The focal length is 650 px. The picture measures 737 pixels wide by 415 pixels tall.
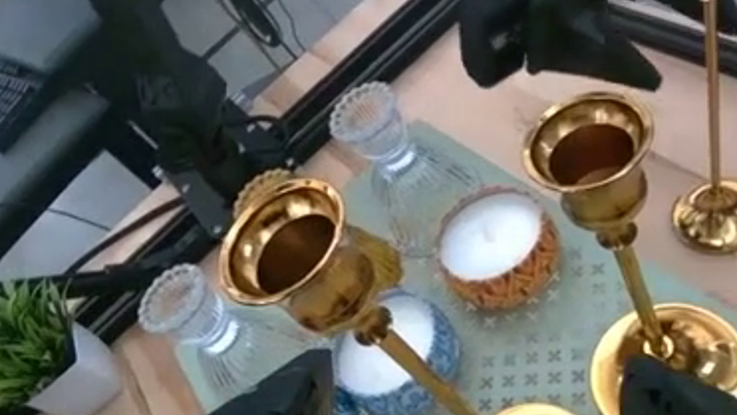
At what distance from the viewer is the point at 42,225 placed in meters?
0.959

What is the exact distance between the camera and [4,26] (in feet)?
3.755

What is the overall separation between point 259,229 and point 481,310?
20.9 centimetres

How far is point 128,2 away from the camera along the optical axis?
568 millimetres

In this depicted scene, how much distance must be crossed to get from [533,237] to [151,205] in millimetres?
647

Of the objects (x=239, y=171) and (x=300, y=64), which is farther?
(x=300, y=64)

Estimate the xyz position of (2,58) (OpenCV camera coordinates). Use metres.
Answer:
(-0.579, -0.233, 1.093)

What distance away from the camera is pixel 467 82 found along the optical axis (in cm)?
70.0

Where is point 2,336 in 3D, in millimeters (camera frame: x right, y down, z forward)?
(-330, 118, 597)

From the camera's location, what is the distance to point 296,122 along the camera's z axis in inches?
30.98

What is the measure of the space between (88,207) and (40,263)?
0.103 meters

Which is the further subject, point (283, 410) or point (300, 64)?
point (300, 64)

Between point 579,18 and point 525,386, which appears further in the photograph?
point 579,18

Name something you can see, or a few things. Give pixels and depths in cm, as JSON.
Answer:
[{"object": "white tealights", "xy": [491, 235], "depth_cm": 32.2}]

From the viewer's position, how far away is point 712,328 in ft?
0.863

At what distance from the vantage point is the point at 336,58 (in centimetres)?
84.7

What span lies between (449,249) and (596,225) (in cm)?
15.8

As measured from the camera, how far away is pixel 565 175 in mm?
172
